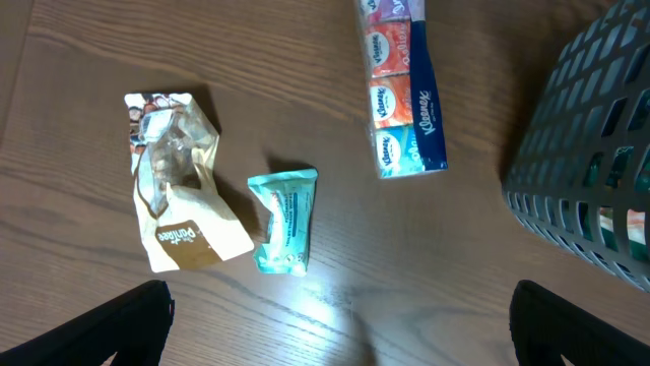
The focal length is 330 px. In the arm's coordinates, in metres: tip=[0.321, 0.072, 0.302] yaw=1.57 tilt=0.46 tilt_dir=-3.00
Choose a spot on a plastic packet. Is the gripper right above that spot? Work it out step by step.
Plastic packet: at (407, 137)
Spot straight below the gripper: (343, 210)
Error right in the picture ≈ 0.067 m
Error up in the picture ≈ 0.082 m
Picture right, in the arm's axes = (cos(yaw), sin(yaw)) = (cos(1.57), sin(1.57)) = (0.001, 1.000)
Picture up, in the arm's axes = (-sin(yaw), cos(yaw)) = (-1.000, 0.001)
Move = error right × picture right + error up × picture up = 0.067 × (0.001, 1.000) + 0.082 × (-1.000, 0.001) = (-0.082, 0.067) m
New position = tip + move = (0.321, 0.072) + (-0.082, 0.067) = (0.239, 0.139) m
Distance to move = √((-0.082)² + 0.067²) = 0.106 m
Lined up (within 0.02 m)? 0.106 ≥ 0.02, so no
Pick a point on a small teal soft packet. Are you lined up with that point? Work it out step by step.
Small teal soft packet: at (282, 189)
Spot straight below the gripper: (343, 210)
Error right in the picture ≈ -0.067 m
Error up in the picture ≈ 0.026 m
Picture right, in the arm's axes = (cos(yaw), sin(yaw)) = (cos(1.57), sin(1.57)) = (0.001, 1.000)
Picture up, in the arm's axes = (-sin(yaw), cos(yaw)) = (-1.000, 0.001)
Move = error right × picture right + error up × picture up = -0.067 × (0.001, 1.000) + 0.026 × (-1.000, 0.001) = (-0.026, -0.067) m
New position = tip + move = (0.321, 0.072) + (-0.026, -0.067) = (0.295, 0.005) m
Distance to move = √((-0.026)² + (-0.067)²) = 0.072 m
Lined up (within 0.02 m)? 0.072 ≥ 0.02, so no
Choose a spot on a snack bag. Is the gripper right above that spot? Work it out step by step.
Snack bag: at (193, 233)
Spot straight below the gripper: (343, 210)
Error right in the picture ≈ -0.172 m
Error up in the picture ≈ -0.025 m
Picture right, in the arm's axes = (cos(yaw), sin(yaw)) = (cos(1.57), sin(1.57)) = (0.001, 1.000)
Picture up, in the arm's axes = (-sin(yaw), cos(yaw)) = (-1.000, 0.001)
Move = error right × picture right + error up × picture up = -0.172 × (0.001, 1.000) + (-0.025) × (-1.000, 0.001) = (0.025, -0.172) m
New position = tip + move = (0.321, 0.072) + (0.025, -0.172) = (0.346, -0.100) m
Distance to move = √(0.025² + (-0.172)²) = 0.174 m
Lined up (within 0.02 m)? 0.174 ≥ 0.02, so no
